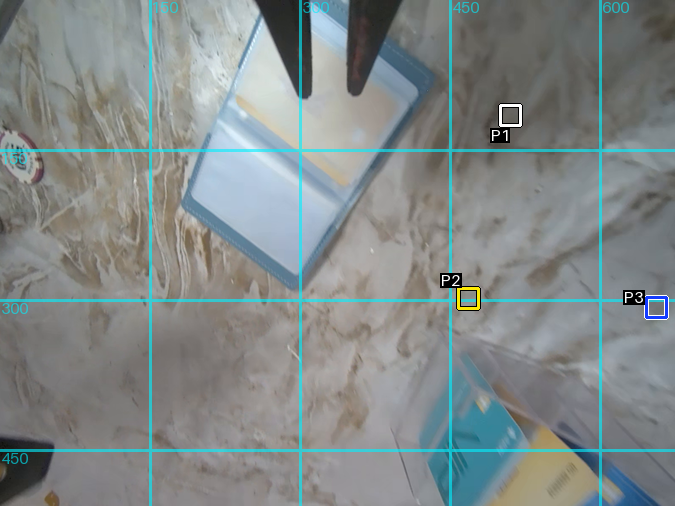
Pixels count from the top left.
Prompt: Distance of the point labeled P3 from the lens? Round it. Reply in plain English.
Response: Close to 18 cm.

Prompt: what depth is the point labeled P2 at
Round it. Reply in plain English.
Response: Roughly 20 cm.

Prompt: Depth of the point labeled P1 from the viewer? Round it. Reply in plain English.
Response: Estimated at 16 cm.

